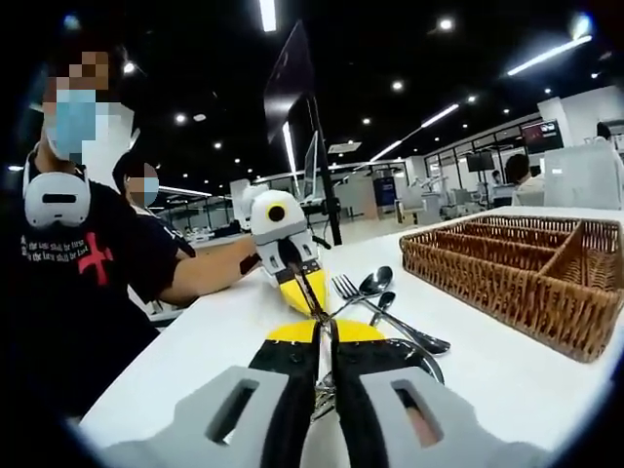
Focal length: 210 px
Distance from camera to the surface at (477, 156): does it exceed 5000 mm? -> no
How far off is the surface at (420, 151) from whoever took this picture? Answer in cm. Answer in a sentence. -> From the viewpoint of this photo, the surface at (420, 151) is 496.2 cm away.
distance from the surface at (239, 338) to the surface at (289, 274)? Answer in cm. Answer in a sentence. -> Taking depth into account, the surface at (239, 338) and the surface at (289, 274) are 10.0 cm apart.
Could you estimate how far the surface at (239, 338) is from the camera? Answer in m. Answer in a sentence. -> Seen from the camera, the surface at (239, 338) lies at a depth of 0.199 m.
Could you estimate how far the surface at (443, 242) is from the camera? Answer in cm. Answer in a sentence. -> In this image, the depth of the surface at (443, 242) is roughly 31.7 cm.
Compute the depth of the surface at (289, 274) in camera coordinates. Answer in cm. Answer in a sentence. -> The surface at (289, 274) lies at roughly 23.6 cm from the camera.
